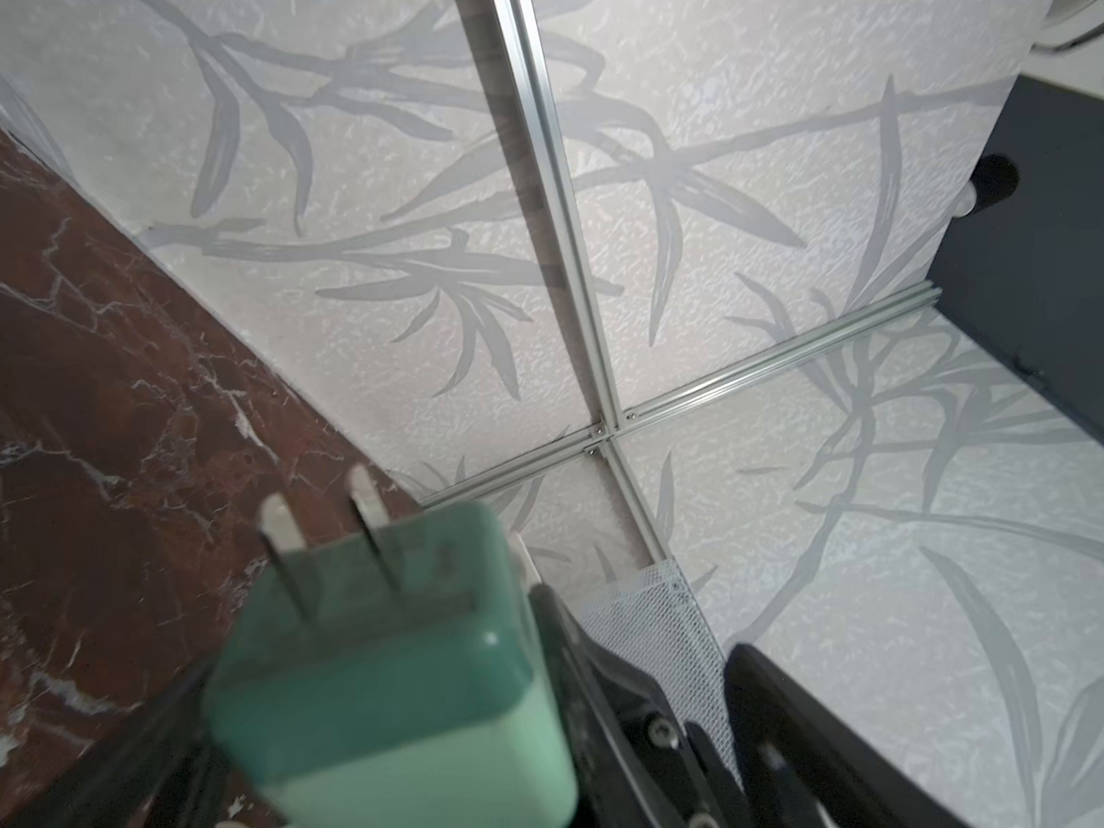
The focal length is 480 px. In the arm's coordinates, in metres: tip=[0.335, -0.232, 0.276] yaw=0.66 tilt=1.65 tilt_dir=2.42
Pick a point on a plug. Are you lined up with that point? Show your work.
Plug: pixel (387, 678)
Spot straight below the gripper: left of the image
Error right in the image ≈ -0.034 m, ignoring height (the point only appears right of the landing spot because of the viewpoint)
Error up in the image ≈ -0.033 m
Image right, in the arm's axes = (cos(yaw), sin(yaw)) = (cos(0.66), sin(0.66)) = (0.790, 0.613)
Image up, in the arm's axes = (-sin(yaw), cos(yaw)) = (-0.613, 0.790)
Move = error right × image right + error up × image up = -0.034 × (0.790, 0.613) + (-0.033) × (-0.613, 0.790) = (-0.007, -0.047) m
Target = tip + move = (0.335, -0.232) + (-0.007, -0.047) = (0.328, -0.279) m
Length of the move = √((-0.007)² + (-0.047)²) = 0.048 m
Lined up (within 0.02 m)? 0.048 ≥ 0.02, so no
